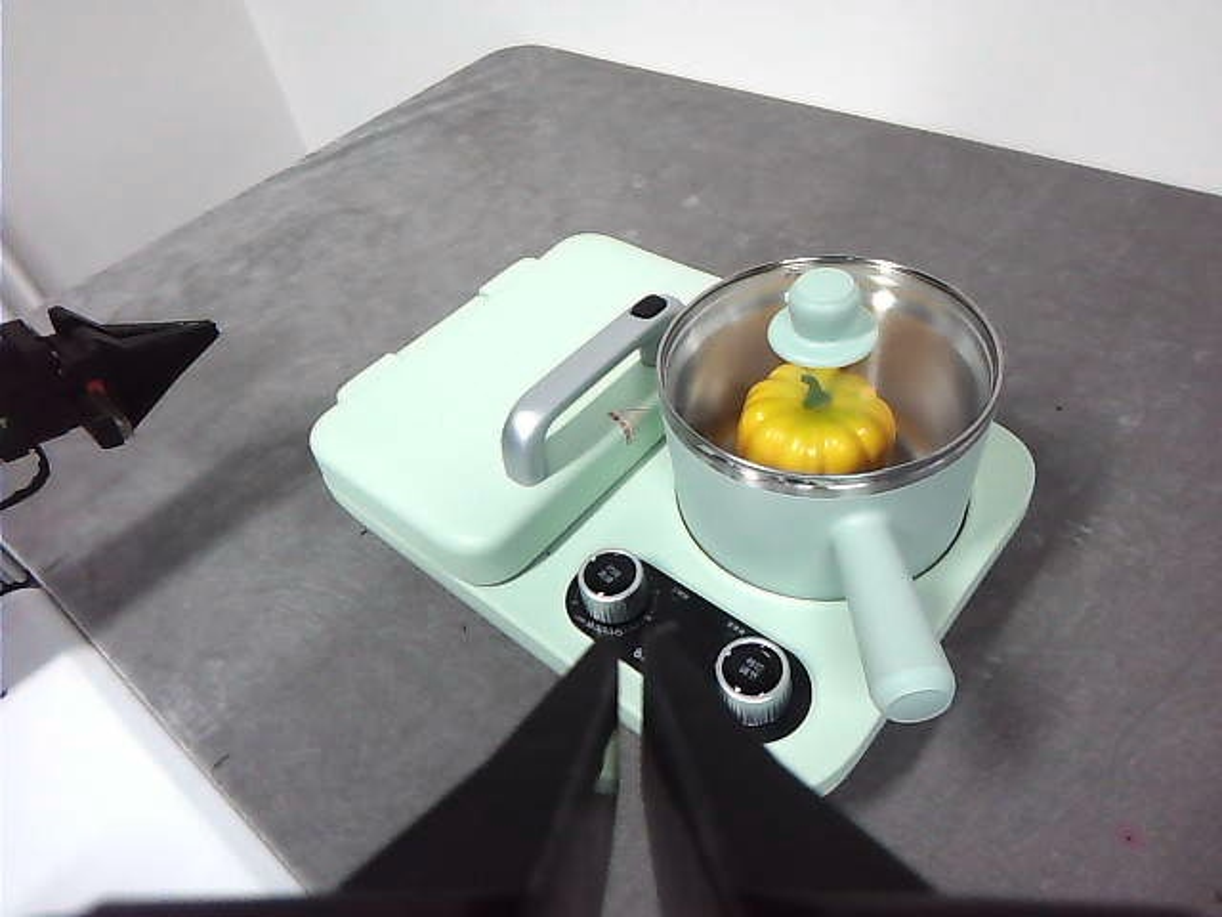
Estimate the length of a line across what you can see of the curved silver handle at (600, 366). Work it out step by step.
Physical size ≈ 13.2 cm
Edges: (505, 466), (667, 296)
Apparent size = sqrt((667 - 505)^2 + (466 - 296)^2) = 235 px
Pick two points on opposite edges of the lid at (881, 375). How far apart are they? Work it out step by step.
Physical size ≈ 15.5 cm
Edges: (661, 375), (1001, 375)
Apparent size = 1001 - 661 = 340 px
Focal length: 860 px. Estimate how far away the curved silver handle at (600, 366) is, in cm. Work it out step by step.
Distance from the camera = focal length * physical size / apparent size = 860 * 13.2 / 235 = 48.3 cm
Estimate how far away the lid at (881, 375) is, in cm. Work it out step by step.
Distance from the camera = focal length * physical size / apparent size = 860 * 15.5 / 340 = 39.2 cm
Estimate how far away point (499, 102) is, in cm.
97.4
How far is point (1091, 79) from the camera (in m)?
0.698
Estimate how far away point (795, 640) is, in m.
0.408
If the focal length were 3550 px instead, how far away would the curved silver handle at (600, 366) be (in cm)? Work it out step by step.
Distance from the camera = focal length * physical size / apparent size = 3550 * 13.2 / 235 = 199.4 cm
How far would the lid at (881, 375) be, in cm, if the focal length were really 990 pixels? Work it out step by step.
Distance from the camera = focal length * physical size / apparent size = 990 * 15.5 / 340 = 45.1 cm
